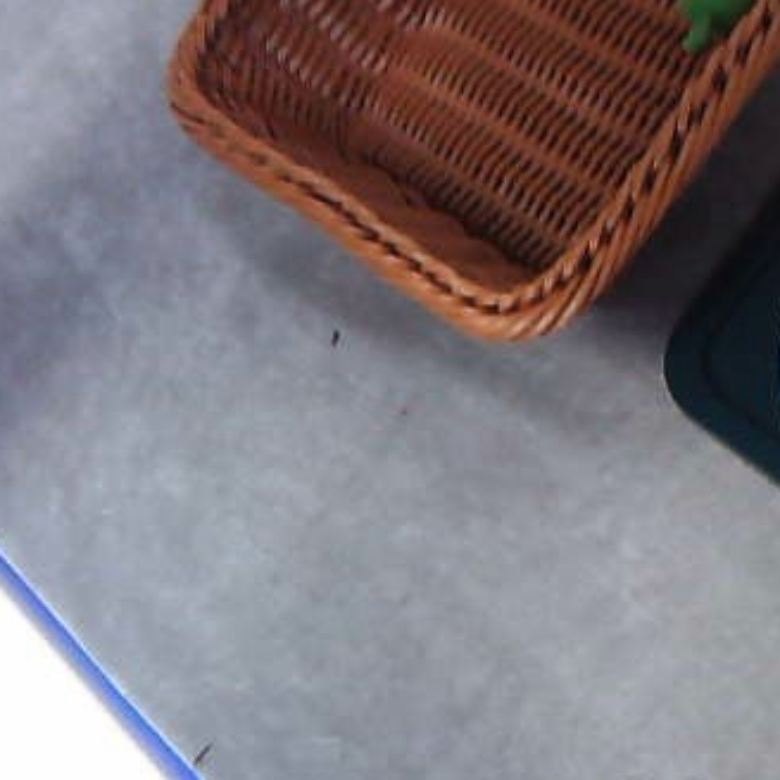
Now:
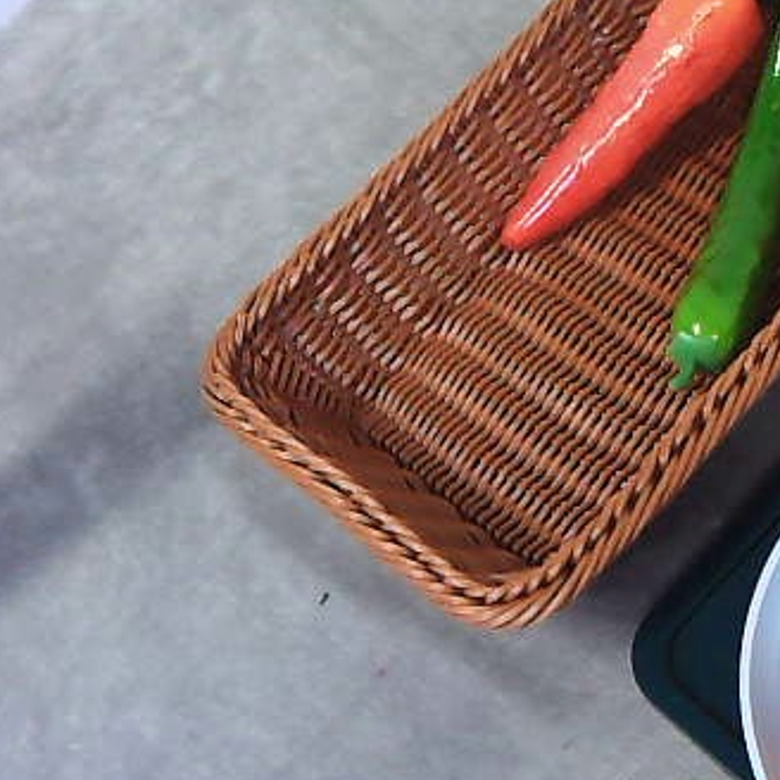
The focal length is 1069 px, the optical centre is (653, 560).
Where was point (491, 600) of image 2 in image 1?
[503, 308]
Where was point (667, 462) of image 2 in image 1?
[686, 129]
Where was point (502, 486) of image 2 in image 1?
[509, 189]
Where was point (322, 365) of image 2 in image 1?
[297, 73]
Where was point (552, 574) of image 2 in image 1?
[568, 273]
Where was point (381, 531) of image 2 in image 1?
[379, 243]
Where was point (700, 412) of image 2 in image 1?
[720, 67]
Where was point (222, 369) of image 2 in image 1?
[187, 80]
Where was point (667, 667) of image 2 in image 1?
[703, 377]
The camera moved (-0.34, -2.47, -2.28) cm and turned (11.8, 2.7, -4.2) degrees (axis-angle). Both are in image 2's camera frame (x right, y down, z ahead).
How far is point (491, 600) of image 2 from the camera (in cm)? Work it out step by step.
Same point in image 1: (503, 308)
Lens distortion: small
Corrected for the turn = (503, 308) rotated by (-11.8, -2.7, 4.2) degrees = (467, 520)
Parallax in y = 520 - 600 = -80 px
Pixels from centre = 520 - 560 = -40 px
Depth = (focal length · move down - pixels from centre · move ahead) / parallax = (1069 · (-2.47) - (-40) · (-2.28)) / (-80) = (-2640.43 - 91.2) / (-80) = -2731.63 / (-80) = 34.1 cm
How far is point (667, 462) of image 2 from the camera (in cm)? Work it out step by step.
Same point in image 1: (686, 129)
Lens distortion: small
Corrected for the turn = (686, 129) rotated by (-11.8, -2.7, 4.2) degrees = (657, 370)
Parallax in y = 370 - 462 = -92 px
Pixels from centre = 370 - 560 = -190 px
Depth = (focal length · move down - pixels from centre · move ahead) / parallax = (1069 · (-2.47) - (-190) · (-2.28)) / (-92) = (-2640.43 - 433.2) / (-92) = -3073.63 / (-92) = 33.4 cm
